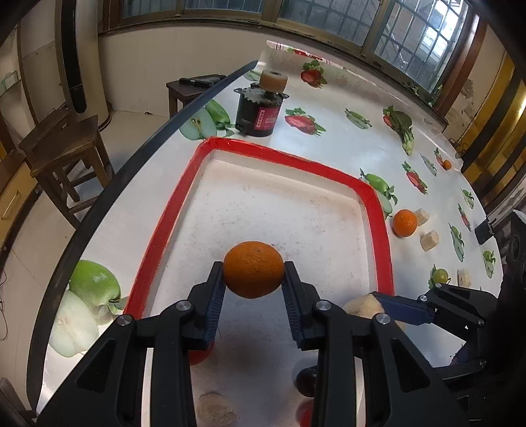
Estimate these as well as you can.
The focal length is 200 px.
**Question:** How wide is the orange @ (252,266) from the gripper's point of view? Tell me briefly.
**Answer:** Probably around 34 mm.

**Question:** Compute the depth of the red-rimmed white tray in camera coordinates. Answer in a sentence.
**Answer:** That's 204 mm.

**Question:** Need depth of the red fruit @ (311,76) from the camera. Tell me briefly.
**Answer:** 437 mm from the camera.

